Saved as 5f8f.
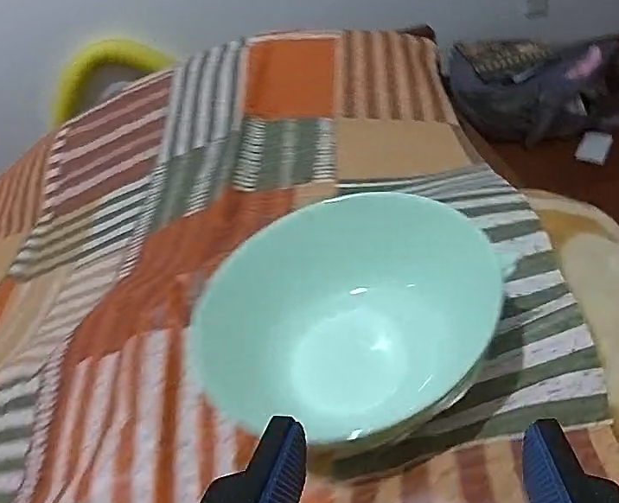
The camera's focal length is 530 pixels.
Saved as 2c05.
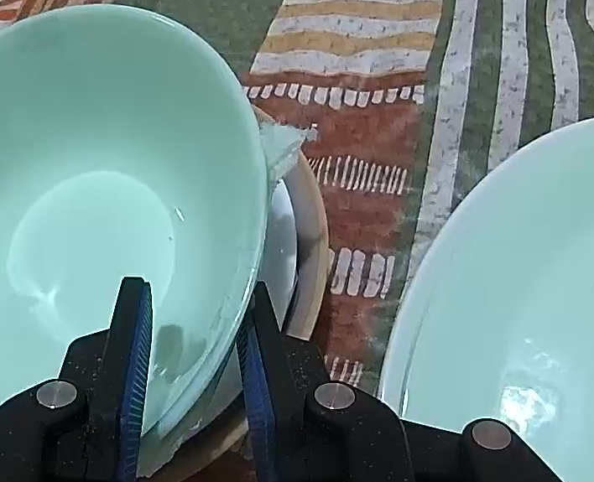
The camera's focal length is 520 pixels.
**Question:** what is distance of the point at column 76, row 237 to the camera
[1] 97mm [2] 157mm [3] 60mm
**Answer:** 2

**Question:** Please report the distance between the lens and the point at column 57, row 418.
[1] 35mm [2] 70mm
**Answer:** 2

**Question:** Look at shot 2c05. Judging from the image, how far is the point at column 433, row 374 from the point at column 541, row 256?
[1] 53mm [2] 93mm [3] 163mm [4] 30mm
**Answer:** 1

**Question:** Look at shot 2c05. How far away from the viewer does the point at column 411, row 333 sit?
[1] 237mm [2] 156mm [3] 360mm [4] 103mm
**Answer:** 2

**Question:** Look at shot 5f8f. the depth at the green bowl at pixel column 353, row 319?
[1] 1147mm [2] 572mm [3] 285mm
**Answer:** 3

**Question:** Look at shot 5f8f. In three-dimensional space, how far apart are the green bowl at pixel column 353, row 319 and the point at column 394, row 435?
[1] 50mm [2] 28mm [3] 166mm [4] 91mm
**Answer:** 4

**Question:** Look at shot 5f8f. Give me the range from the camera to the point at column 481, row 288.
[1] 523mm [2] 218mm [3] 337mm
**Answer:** 2

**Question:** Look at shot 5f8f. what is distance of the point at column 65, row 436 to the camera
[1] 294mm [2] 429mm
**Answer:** 1

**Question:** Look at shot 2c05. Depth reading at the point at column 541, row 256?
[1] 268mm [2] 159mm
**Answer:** 2

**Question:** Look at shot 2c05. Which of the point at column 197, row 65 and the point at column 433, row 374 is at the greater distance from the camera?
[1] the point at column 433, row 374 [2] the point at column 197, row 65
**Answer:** 1

